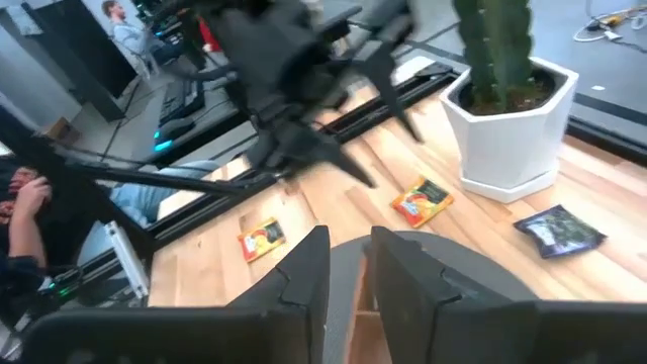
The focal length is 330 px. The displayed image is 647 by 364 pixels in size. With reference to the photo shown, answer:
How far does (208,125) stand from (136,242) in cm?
37.1

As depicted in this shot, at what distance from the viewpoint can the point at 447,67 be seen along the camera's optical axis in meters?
0.701

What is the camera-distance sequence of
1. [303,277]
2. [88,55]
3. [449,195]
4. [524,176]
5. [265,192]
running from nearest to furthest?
[303,277], [524,176], [449,195], [265,192], [88,55]

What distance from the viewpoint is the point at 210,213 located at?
26.67 inches

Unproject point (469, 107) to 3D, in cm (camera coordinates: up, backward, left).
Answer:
(9.8, -41.9, -19.1)

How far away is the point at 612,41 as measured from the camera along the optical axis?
1895 mm

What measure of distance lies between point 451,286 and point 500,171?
15.89 inches

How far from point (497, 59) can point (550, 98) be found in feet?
0.244

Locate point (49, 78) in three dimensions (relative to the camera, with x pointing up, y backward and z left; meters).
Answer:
(1.307, -4.014, 3.368)

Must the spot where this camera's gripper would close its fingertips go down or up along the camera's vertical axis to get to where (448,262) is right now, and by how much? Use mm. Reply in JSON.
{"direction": "down", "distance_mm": 80}

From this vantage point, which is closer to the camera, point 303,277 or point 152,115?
point 303,277

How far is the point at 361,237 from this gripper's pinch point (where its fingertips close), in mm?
393

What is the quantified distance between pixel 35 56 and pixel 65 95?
50.0cm

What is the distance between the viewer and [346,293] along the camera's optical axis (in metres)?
0.435

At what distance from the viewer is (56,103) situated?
13.354 ft

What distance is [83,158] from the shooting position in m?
0.559

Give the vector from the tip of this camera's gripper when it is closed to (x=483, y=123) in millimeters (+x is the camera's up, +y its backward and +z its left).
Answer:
(86, -258, -173)

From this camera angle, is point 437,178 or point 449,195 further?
point 437,178

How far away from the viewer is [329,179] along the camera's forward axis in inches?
24.56

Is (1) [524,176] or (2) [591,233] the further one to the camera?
(1) [524,176]

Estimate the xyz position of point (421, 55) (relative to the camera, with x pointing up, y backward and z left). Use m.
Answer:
(1.084, -2.746, -0.844)

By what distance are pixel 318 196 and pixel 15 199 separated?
1204 millimetres

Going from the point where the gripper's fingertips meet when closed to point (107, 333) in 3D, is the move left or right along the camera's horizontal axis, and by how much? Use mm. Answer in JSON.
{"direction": "left", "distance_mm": 33}

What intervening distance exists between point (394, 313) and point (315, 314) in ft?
0.082

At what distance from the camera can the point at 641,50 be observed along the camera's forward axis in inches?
69.21

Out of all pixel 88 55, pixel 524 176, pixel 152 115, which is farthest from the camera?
pixel 88 55

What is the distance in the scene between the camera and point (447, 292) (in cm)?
6.4
